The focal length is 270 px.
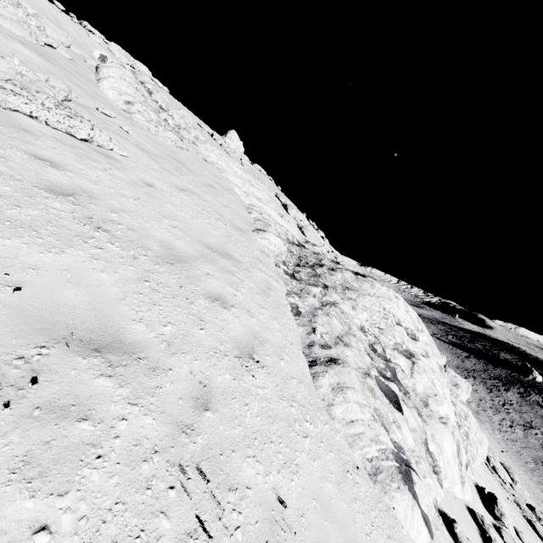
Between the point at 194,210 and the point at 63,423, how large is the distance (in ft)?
21.5

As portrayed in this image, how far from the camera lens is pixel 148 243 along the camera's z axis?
5.18m

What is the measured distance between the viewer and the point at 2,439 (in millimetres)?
2012

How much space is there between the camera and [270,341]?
5.43 m

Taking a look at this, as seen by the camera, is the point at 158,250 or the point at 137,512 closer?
the point at 137,512

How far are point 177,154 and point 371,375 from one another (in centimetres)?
1117

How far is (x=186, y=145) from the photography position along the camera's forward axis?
13852 millimetres

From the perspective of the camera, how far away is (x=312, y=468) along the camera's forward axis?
3822 millimetres

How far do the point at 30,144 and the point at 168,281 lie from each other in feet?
13.4

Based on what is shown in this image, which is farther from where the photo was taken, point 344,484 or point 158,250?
point 158,250

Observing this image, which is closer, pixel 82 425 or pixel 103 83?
pixel 82 425

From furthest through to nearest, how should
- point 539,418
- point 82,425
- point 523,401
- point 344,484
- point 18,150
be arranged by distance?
point 523,401, point 539,418, point 18,150, point 344,484, point 82,425

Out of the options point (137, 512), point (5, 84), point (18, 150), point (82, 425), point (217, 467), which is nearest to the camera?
point (137, 512)

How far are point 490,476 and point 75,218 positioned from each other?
18842 mm

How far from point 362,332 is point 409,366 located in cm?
173

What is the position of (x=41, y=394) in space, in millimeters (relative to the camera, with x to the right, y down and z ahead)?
(-2005, 1067, 2363)

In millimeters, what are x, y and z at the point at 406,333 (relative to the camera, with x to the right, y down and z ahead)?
(4762, 2195, 9555)

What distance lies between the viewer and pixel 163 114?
14648 mm

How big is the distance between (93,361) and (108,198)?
12.9 ft

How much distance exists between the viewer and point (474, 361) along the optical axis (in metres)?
56.5

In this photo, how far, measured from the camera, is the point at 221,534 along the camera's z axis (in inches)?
99.0

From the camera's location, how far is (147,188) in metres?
7.16

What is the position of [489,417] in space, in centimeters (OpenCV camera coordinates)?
(2932, 1964, 3644)
